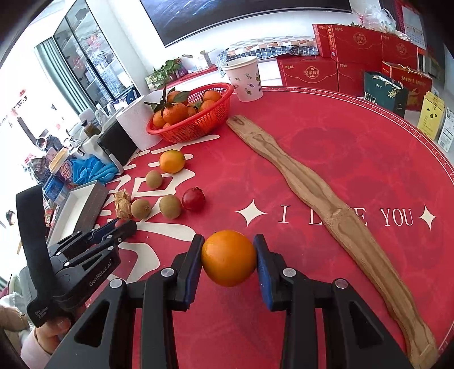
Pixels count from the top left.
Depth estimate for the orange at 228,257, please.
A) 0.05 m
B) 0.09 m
B
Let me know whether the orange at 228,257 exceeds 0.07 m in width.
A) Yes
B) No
B
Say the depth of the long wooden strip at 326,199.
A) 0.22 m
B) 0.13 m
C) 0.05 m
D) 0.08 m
B
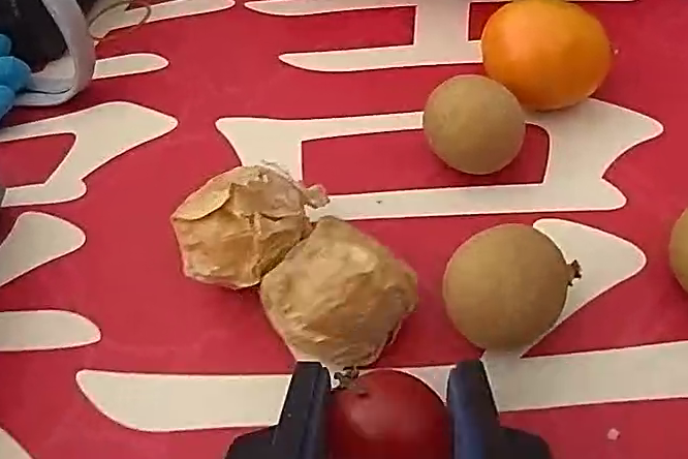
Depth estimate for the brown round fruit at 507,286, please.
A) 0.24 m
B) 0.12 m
B
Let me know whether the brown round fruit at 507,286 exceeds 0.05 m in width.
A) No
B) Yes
A
